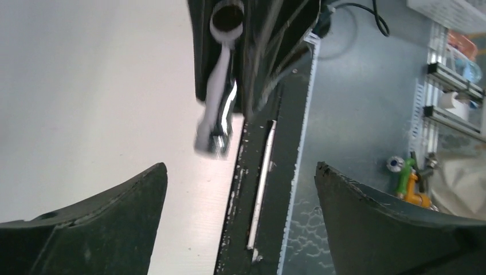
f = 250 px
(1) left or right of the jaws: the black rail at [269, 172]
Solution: Right
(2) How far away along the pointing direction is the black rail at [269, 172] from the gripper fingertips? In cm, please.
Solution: 15.4 cm
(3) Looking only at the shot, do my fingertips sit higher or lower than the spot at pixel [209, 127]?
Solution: Lower
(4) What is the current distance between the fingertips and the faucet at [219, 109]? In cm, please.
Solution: 4.0 cm
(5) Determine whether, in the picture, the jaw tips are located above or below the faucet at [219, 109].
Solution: Below
